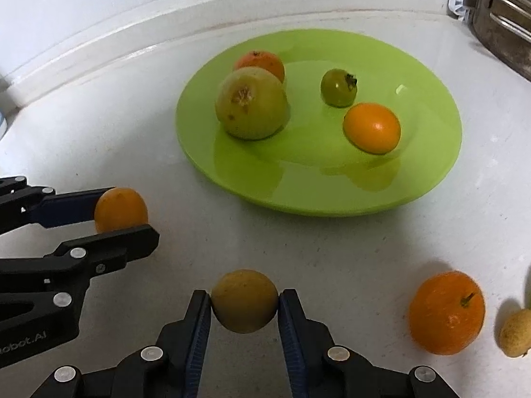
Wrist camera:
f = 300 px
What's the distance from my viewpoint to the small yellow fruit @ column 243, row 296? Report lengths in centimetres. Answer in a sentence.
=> The estimated depth of the small yellow fruit @ column 243, row 296 from the camera is 11.1 cm.
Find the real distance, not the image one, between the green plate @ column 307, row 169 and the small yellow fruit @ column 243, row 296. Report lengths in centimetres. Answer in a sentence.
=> The green plate @ column 307, row 169 and the small yellow fruit @ column 243, row 296 sit about 10.0 cm from each other.
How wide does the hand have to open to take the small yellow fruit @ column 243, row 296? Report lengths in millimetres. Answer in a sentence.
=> The small yellow fruit @ column 243, row 296 has a width of 27 mm.
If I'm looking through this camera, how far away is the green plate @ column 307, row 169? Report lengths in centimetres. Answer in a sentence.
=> In this image, the depth of the green plate @ column 307, row 169 is roughly 17.9 cm.
